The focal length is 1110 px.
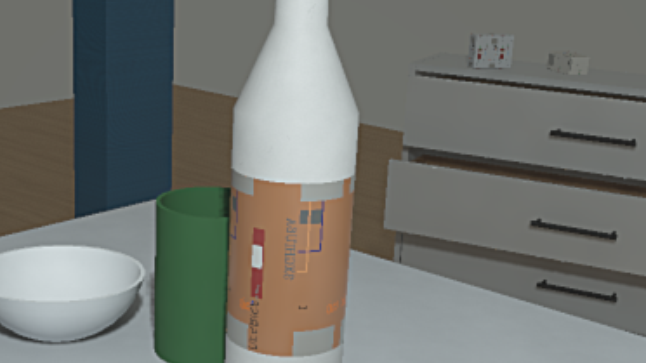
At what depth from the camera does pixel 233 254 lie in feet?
2.23

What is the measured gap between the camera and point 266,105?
2.112 feet

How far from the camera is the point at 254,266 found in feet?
2.19

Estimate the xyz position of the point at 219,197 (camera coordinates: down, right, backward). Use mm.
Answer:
(11, -74, -789)

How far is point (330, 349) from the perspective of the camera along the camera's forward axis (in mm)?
689

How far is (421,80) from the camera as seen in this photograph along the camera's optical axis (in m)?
2.37

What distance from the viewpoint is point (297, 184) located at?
64.8 cm

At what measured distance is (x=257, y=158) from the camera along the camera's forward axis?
0.65m

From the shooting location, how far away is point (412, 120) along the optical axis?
7.859 ft

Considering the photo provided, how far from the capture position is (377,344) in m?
0.81
